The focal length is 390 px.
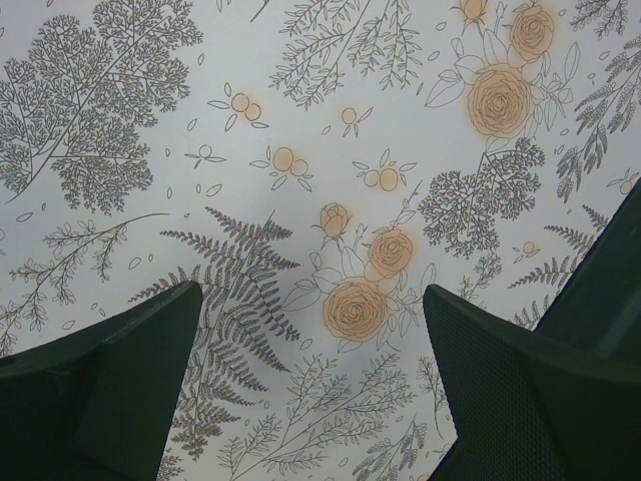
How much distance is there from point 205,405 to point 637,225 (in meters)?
0.30

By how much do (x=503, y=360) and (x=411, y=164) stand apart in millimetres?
156

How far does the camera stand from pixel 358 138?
0.714 feet

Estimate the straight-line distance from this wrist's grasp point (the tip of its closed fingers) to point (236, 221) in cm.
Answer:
8.5

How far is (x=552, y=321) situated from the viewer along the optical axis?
0.26 meters

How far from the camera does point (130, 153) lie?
8.02 inches

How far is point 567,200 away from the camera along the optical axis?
242mm

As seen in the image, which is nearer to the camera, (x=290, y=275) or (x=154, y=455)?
(x=154, y=455)

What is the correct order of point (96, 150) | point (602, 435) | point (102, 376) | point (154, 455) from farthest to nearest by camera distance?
point (96, 150)
point (154, 455)
point (102, 376)
point (602, 435)

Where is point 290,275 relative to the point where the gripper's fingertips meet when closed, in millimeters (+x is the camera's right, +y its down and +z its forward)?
(-11, 0, 79)

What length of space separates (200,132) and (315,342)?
137 mm

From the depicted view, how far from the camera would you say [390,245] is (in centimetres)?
23.2

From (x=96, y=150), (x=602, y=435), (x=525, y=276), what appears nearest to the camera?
(x=602, y=435)

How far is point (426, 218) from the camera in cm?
23.2

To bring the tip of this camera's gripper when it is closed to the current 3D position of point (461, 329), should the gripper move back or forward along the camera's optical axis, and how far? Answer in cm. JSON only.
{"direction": "back", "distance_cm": 3.8}

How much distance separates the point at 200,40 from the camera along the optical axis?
0.647 feet

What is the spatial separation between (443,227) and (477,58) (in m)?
0.10

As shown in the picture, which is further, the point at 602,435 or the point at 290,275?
the point at 290,275

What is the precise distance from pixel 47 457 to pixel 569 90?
11.21 inches

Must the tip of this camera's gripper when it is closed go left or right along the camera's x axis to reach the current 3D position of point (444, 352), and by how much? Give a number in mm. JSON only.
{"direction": "right", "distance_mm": 43}

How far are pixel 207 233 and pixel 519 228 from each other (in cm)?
18.8

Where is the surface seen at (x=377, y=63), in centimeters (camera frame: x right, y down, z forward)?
(3.5, -9.7, 21.1)

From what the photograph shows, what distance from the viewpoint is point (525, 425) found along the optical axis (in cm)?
7.8

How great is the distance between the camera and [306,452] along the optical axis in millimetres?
254

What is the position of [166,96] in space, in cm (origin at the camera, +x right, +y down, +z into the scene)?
(-7.5, -7.6, 20.0)

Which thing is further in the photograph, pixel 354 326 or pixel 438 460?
pixel 438 460

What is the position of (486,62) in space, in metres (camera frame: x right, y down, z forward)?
(0.098, -0.102, 0.219)
